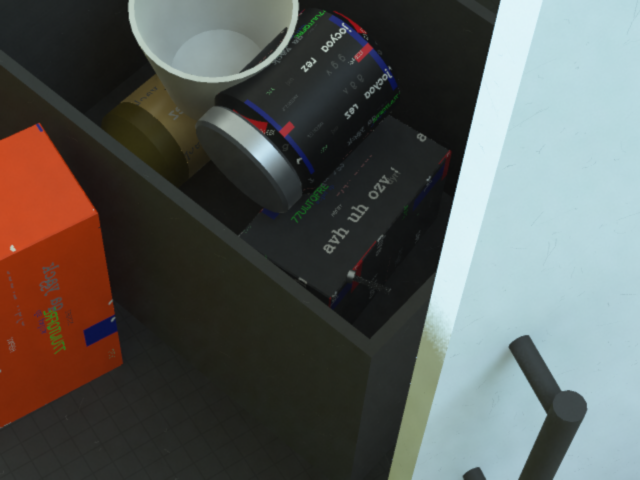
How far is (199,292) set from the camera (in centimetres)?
72.5

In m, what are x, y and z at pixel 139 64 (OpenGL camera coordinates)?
(-0.118, 0.115, -0.916)

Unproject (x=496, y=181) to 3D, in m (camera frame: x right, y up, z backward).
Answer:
(0.045, 0.015, -0.358)

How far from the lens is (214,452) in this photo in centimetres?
78.4

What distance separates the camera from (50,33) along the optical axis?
81.3 centimetres

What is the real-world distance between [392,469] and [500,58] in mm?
262

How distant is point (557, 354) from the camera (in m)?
0.48

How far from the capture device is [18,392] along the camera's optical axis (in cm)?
76.5

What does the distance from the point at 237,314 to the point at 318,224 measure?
0.09 m

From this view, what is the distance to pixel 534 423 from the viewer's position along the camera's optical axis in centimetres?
53.9

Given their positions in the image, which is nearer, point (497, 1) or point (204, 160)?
point (204, 160)

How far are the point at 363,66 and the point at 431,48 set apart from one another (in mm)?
63

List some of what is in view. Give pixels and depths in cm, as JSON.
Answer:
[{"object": "jar", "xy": [300, 110], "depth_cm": 73.0}]

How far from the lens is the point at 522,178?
363mm

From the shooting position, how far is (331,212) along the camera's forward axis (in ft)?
2.56

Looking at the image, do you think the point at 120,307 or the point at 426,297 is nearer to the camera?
the point at 426,297

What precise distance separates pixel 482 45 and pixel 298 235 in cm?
14.4

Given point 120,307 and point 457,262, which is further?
point 120,307
